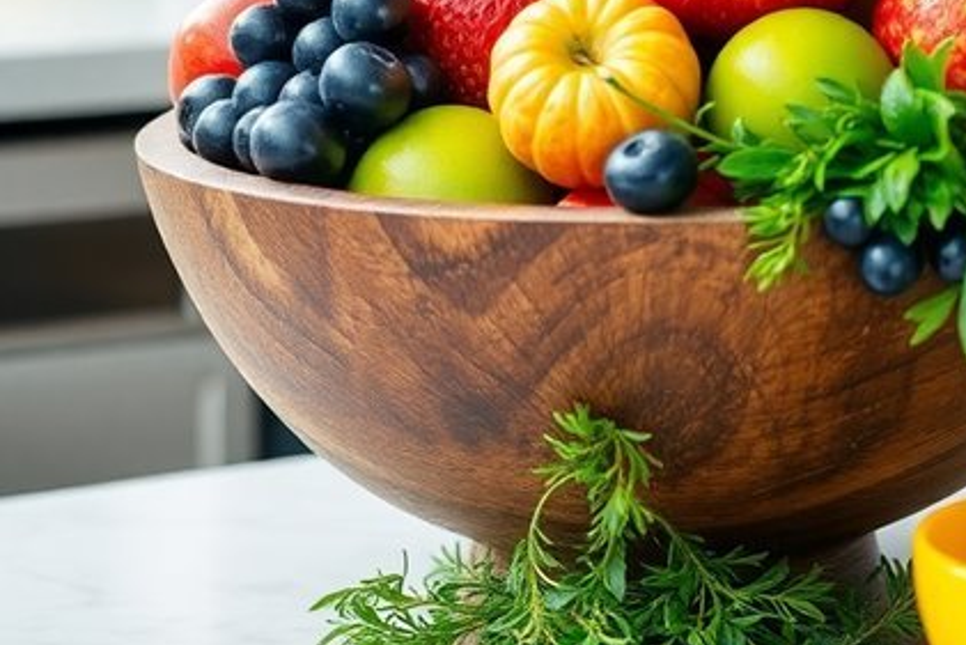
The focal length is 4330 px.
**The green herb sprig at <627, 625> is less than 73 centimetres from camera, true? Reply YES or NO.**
NO.

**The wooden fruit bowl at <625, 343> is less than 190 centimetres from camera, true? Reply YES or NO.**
YES.

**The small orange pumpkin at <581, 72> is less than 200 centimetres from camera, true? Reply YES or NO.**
YES.

